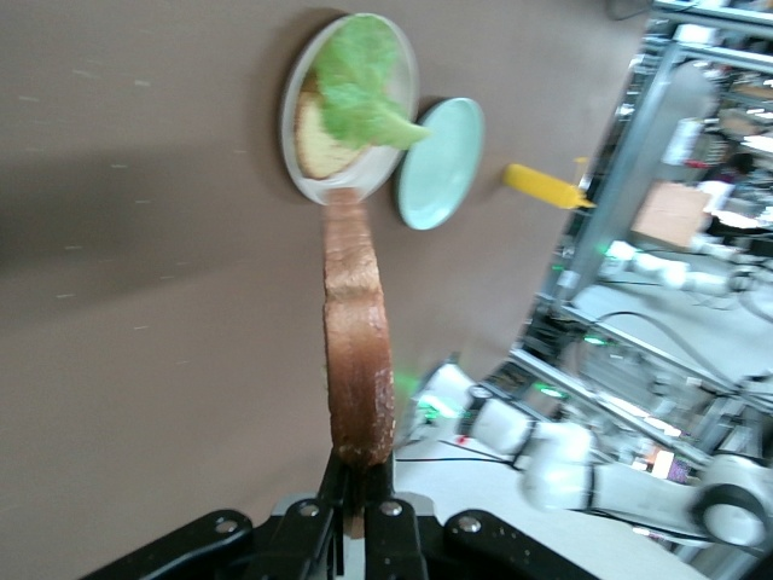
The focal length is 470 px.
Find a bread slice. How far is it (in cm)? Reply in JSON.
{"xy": [323, 156], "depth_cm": 49.9}
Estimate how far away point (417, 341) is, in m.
1.007
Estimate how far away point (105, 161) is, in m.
0.350
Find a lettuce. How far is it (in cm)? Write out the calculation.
Location: (355, 61)
Endpoints: (340, 28), (382, 144)
Apparent size = sqrt((382 - 340)^2 + (144 - 28)^2) = 123 px
True size: about 12.5 cm
Distance from the camera = focal length * true size / apparent size = 470 * 12.5 / 123 = 47.8 cm
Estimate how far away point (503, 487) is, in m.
1.168
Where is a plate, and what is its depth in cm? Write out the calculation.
Location: (439, 169)
Endpoints: (414, 227), (468, 99)
Apparent size = sqrt((468 - 414)^2 + (227 - 99)^2) = 139 px
True size: about 20.1 cm
Distance from the camera = focal length * true size / apparent size = 470 * 20.1 / 139 = 68.0 cm
